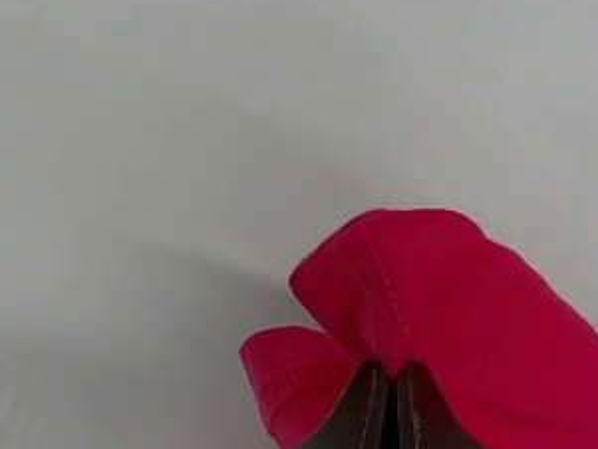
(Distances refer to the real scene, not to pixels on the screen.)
Any idea how far pixel (241, 368) is from pixel (330, 46)? 13.7 cm
Depth comparison between pixel (241, 368) and pixel (330, 46): which is farther? pixel (330, 46)
Camera-to-pixel (495, 195) range? 32.0 cm
